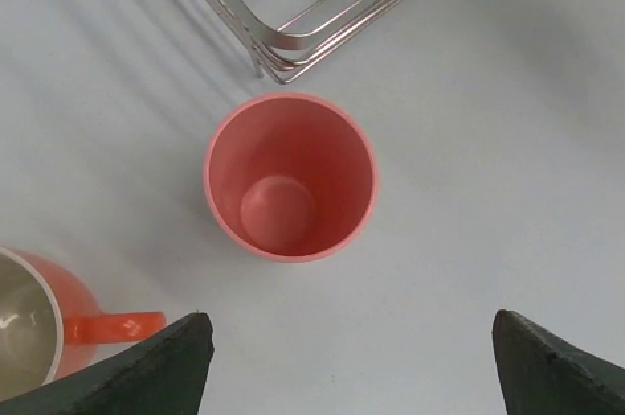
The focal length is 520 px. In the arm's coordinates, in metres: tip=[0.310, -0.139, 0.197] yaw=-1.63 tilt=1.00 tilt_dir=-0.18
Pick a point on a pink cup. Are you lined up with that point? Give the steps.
Pink cup: at (291, 180)
Spot straight below the gripper: (299, 322)
Offset right in the picture ≈ -0.005 m
Offset up in the picture ≈ 0.091 m
Picture right, in the arm's axes = (cos(yaw), sin(yaw)) = (cos(-1.63), sin(-1.63)) = (-0.059, -0.998)
Picture up, in the arm's axes = (-sin(yaw), cos(yaw)) = (0.998, -0.059)
Move = offset right × picture right + offset up × picture up = -0.005 × (-0.059, -0.998) + 0.091 × (0.998, -0.059) = (0.091, 0.000) m
New position = tip + move = (0.310, -0.139) + (0.091, 0.000) = (0.401, -0.139) m
Length of the move = √(0.091² + 0.000²) = 0.091 m
Lined up (within 0.02 m)? 0.091 ≥ 0.02, so no
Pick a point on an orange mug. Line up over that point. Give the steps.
Orange mug: at (15, 323)
Spot straight below the gripper: (299, 322)
Offset right in the picture ≈ -0.164 m
Offset up in the picture ≈ -0.001 m
Picture right, in the arm's axes = (cos(yaw), sin(yaw)) = (cos(-1.63), sin(-1.63)) = (-0.059, -0.998)
Picture up, in the arm's axes = (-sin(yaw), cos(yaw)) = (0.998, -0.059)
Move = offset right × picture right + offset up × picture up = -0.164 × (-0.059, -0.998) + (-0.001) × (0.998, -0.059) = (0.009, 0.164) m
New position = tip + move = (0.310, -0.139) + (0.009, 0.164) = (0.319, 0.025) m
Length of the move = √(0.009² + 0.164²) = 0.164 m
Lined up already (within 0.02 m)? 0.164 ≥ 0.02, so no
